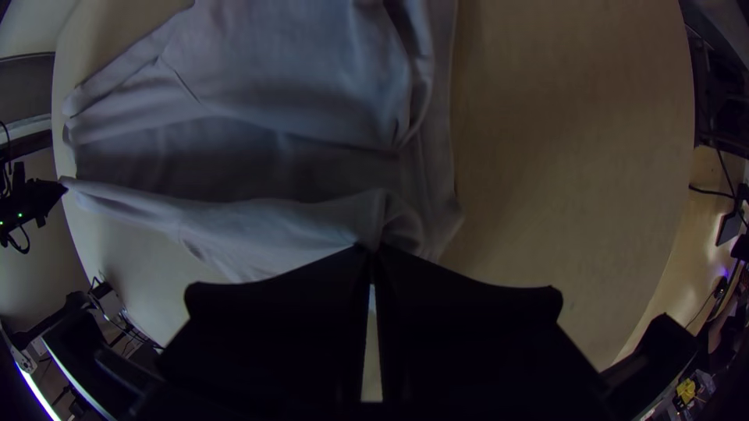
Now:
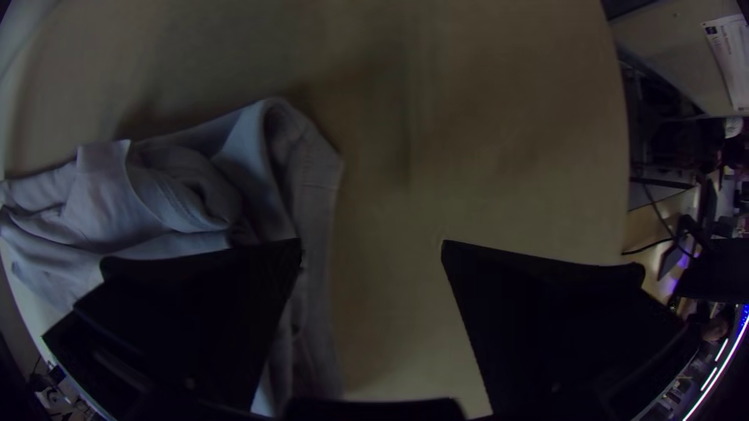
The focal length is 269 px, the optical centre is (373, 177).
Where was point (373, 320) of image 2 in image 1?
[491, 118]
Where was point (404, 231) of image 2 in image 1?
[515, 30]
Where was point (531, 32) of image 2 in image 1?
out of view
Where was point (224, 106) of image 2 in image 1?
out of view
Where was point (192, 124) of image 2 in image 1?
out of view
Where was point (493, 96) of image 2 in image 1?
out of view
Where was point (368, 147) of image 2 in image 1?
out of view
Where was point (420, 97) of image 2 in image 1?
out of view
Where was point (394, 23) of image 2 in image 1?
out of view
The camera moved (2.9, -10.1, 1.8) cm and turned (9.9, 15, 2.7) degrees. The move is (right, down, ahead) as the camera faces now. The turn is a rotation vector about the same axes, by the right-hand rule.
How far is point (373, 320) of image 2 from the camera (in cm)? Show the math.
Match in image 1: (491, 118)
Lens distortion: too large to triangulate
Depth by eye ~ 15.1 cm
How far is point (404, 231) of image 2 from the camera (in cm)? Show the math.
Match in image 1: (515, 30)
Lens distortion: too large to triangulate
Depth by eye ~ 14.9 cm
